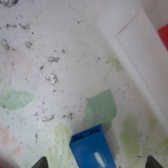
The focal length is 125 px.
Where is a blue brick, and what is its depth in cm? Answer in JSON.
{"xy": [93, 152], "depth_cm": 11.7}
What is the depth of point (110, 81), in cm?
12.2
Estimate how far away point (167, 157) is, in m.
0.138
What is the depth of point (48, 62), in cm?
11.8
